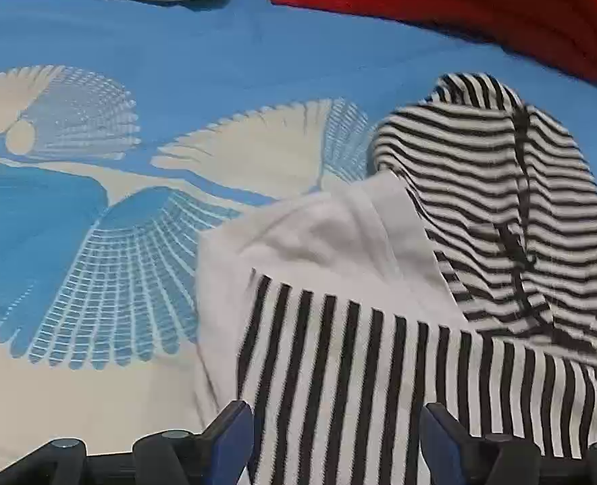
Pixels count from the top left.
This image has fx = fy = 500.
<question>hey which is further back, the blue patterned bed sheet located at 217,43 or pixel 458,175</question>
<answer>The blue patterned bed sheet located at 217,43.</answer>
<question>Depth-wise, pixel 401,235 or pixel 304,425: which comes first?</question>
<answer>Pixel 304,425.</answer>
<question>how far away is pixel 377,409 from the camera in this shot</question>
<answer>291 millimetres.</answer>
